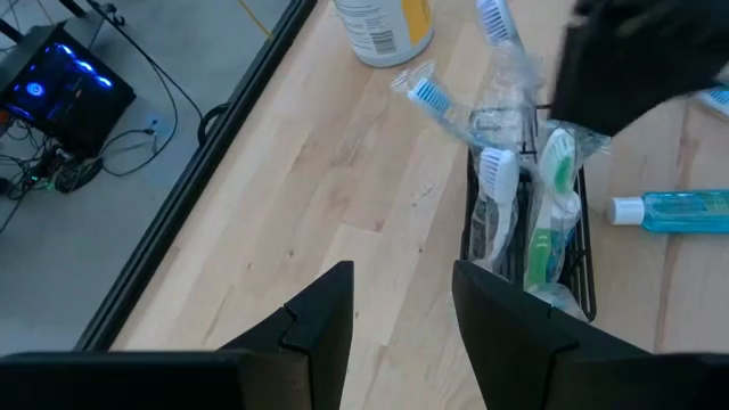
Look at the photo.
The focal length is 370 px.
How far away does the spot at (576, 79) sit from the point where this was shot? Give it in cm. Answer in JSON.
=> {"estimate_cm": 15.9}
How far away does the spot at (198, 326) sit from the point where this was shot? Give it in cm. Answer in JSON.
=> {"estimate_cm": 38.6}
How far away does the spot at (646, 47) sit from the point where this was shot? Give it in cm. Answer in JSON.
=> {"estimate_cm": 14.2}
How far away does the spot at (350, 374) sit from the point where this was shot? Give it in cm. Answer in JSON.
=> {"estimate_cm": 31.9}
